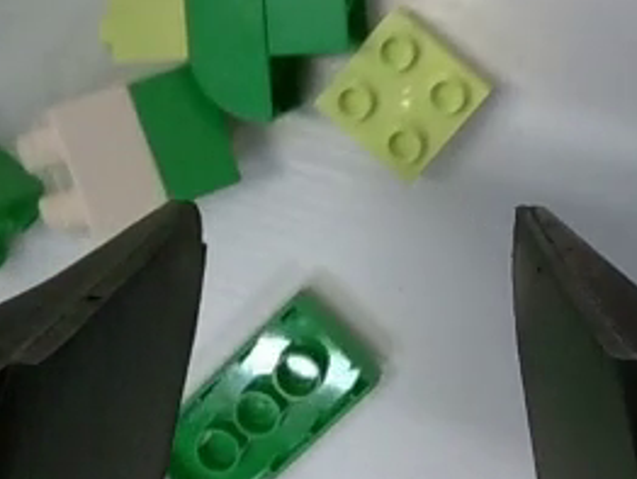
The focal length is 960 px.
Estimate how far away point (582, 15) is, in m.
0.242
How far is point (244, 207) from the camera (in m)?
0.259
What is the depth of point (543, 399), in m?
0.123
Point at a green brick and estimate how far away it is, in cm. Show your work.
Pixel: (302, 368)
Endpoints: (222, 368), (304, 450)
Span in the image = sqrt((304 - 222)^2 + (450 - 368)^2) = 116 px
Actual span ≈ 3.1 cm
Distance from the camera = focal length * actual span / span in the image = 960 * 3.1 / 116 = 25.7 cm
